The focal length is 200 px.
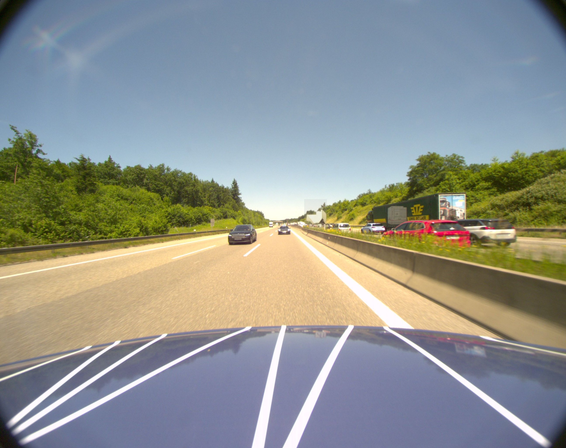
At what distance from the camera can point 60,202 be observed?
50.5 ft

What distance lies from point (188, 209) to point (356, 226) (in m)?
49.1

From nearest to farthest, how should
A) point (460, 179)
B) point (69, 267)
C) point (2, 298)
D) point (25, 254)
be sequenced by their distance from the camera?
1. point (2, 298)
2. point (69, 267)
3. point (25, 254)
4. point (460, 179)

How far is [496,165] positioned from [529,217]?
15.5 metres

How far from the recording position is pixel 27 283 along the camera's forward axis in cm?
642

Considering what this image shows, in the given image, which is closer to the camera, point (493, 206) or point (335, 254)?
point (335, 254)

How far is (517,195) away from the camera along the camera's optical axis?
23.0 meters

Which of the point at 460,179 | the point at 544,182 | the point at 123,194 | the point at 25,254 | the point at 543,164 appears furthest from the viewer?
the point at 123,194

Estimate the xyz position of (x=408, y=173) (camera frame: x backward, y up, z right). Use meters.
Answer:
(-50.31, 13.26, 31.59)

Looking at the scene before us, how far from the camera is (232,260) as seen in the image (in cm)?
936

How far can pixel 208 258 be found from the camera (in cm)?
1019

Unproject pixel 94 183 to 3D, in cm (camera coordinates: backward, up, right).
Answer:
(-5139, 1105, -4908)

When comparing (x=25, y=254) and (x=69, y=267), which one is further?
(x=25, y=254)

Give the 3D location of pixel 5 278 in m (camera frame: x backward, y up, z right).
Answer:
(-7.18, -1.87, -10.07)

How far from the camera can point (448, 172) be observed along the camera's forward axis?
40705mm

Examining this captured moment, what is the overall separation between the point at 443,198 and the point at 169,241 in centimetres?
2777

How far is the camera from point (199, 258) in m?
10.3

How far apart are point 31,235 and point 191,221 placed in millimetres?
38070

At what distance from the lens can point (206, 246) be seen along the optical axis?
54.3ft

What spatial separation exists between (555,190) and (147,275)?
34.8 metres

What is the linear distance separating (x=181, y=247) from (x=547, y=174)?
4170cm

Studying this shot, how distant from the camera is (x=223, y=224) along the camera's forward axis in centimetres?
6211

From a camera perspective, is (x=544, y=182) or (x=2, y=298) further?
(x=544, y=182)
